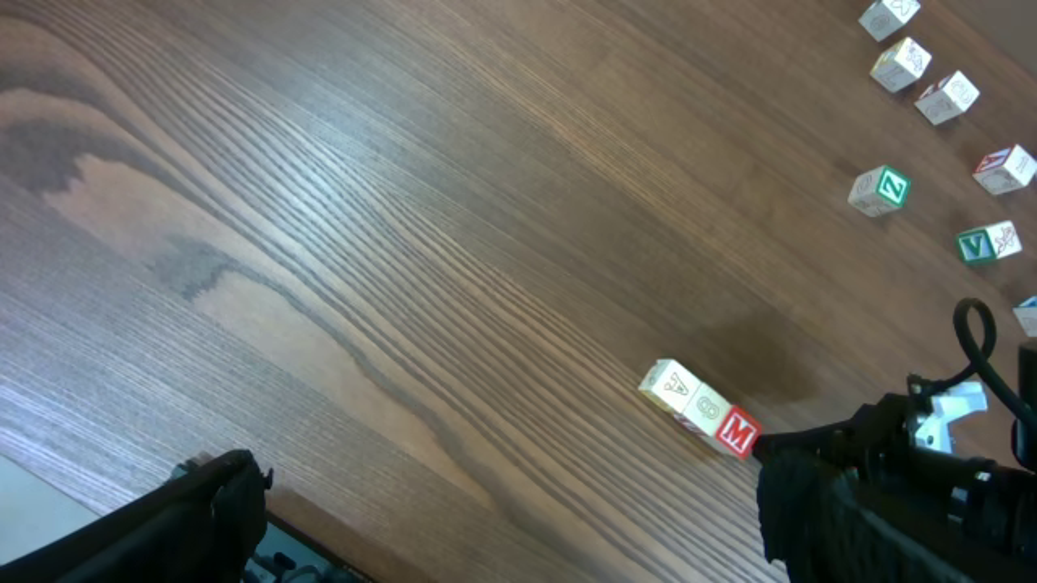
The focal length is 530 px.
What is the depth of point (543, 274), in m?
0.418
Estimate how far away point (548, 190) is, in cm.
42.8
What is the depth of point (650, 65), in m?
0.463
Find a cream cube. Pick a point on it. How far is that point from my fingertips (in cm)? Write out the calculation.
Where the fingertips would meet: pixel (514, 478), depth ~ 9.5 cm
Cream cube: pixel (898, 70), depth ~ 48.8 cm
Forward = object depth - fingertip depth = 48.8 - 9.5 = 39.3 cm
Right of the fingertips ~ 35.7 cm
Down from the fingertips ~ -24.2 cm
Straight-line distance = sqrt(forward**2 + right**2 + down**2) = sqrt(39.3**2 + 35.7**2 + (-24.2)**2) = 58.3 cm
